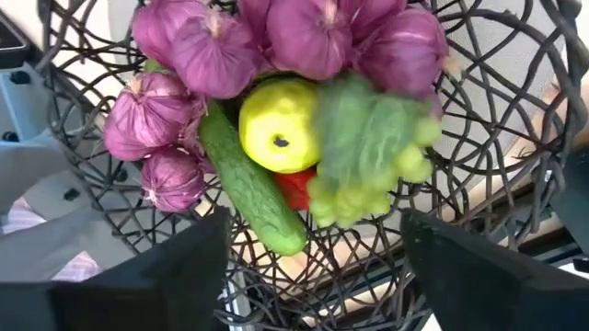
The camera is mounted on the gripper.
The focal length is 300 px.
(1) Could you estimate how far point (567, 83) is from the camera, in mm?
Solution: Estimated at 129 millimeters.
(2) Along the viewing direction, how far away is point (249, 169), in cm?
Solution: I'd say 23.0 centimeters.
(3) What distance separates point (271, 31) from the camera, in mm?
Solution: Depth: 155 millimeters.
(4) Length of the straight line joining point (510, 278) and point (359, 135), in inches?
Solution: The distance is about 4.8 inches.
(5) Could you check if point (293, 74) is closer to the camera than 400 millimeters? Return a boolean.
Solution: true
